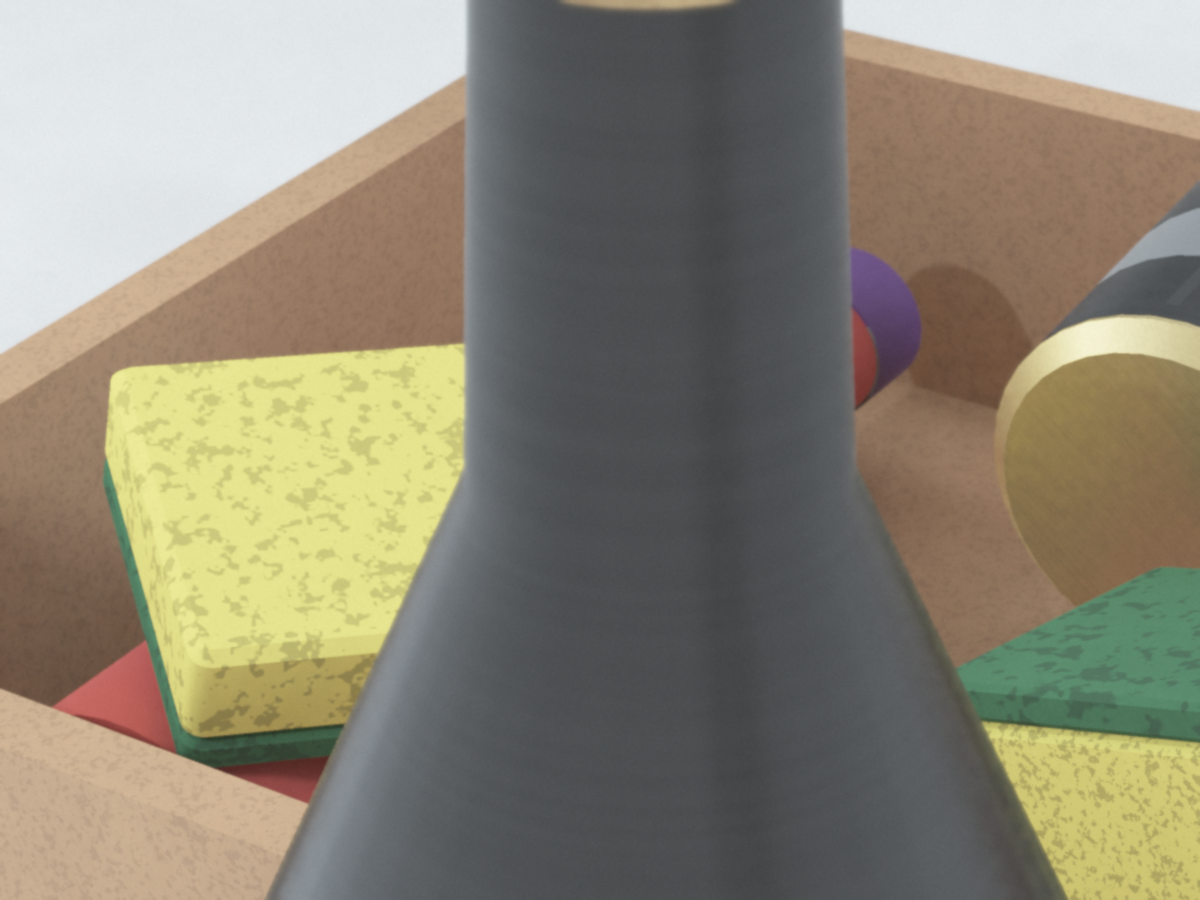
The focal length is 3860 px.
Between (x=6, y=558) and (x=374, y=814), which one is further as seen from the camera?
(x=6, y=558)

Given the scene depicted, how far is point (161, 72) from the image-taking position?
979 millimetres

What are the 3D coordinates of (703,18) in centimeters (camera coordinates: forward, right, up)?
(28.0, 0.7, 3.1)

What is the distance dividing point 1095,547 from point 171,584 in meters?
0.149

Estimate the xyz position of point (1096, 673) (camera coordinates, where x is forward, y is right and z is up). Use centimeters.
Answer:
(55.6, 7.1, -3.2)

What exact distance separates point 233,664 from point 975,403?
0.888 ft

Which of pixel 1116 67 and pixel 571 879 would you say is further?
pixel 1116 67

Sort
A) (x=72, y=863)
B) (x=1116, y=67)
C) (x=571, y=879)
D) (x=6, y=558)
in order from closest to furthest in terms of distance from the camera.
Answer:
1. (x=571, y=879)
2. (x=72, y=863)
3. (x=6, y=558)
4. (x=1116, y=67)

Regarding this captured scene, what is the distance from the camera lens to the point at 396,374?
63.5 cm

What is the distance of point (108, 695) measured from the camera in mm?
610

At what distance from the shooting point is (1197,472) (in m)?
0.604

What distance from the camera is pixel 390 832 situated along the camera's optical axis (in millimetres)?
314

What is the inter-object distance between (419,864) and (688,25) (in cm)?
7.4

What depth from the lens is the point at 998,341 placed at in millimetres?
802

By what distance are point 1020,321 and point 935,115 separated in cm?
4.7

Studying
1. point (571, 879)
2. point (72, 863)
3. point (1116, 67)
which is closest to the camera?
point (571, 879)

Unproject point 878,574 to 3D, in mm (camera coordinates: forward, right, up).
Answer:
(312, 22, -10)

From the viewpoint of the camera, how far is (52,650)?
0.699 meters

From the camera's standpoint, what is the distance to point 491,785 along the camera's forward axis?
30.6 cm

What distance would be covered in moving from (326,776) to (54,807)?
25.2 cm

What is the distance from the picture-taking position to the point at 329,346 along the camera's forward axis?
0.750 metres

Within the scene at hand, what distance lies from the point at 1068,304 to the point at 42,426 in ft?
0.734
